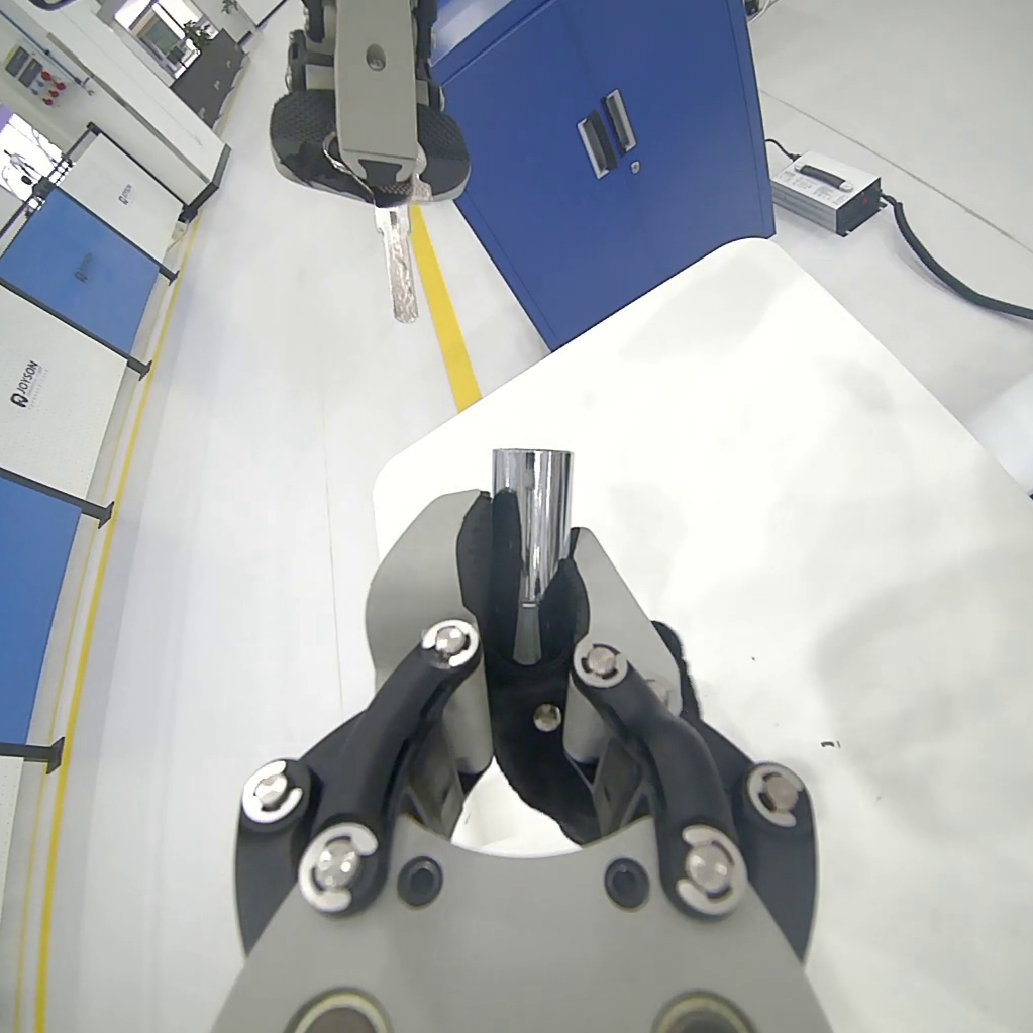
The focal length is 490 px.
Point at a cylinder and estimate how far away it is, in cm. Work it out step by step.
Location: (538, 479)
Edge pixels: (532, 450), (532, 663)
Size in pixels = 663 - 450 = 213 px
Physical size ≈ 4.8 cm
Depth = focal length × physical size / size in pixels = 490 × 4.8 / 213 = 11.0 cm
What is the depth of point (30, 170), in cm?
355.3
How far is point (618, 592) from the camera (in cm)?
10.4
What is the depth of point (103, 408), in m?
3.112
